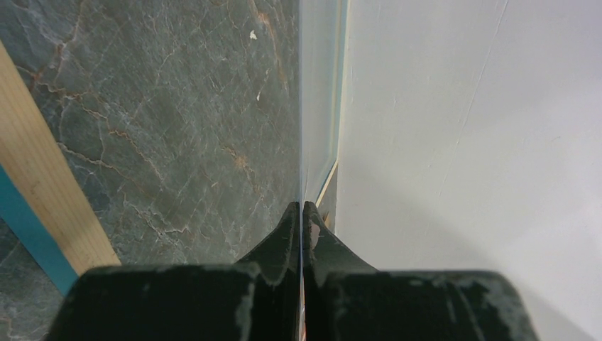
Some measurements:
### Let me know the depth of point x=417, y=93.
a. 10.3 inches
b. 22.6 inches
b

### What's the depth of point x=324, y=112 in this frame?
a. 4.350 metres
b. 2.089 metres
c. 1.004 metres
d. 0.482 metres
d

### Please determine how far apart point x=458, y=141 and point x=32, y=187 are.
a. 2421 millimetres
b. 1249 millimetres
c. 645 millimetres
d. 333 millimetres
c

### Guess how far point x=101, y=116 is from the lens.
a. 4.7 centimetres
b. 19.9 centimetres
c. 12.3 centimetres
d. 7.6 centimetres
c

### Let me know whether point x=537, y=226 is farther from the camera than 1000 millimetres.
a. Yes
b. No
b

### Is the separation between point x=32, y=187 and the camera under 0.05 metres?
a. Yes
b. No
b

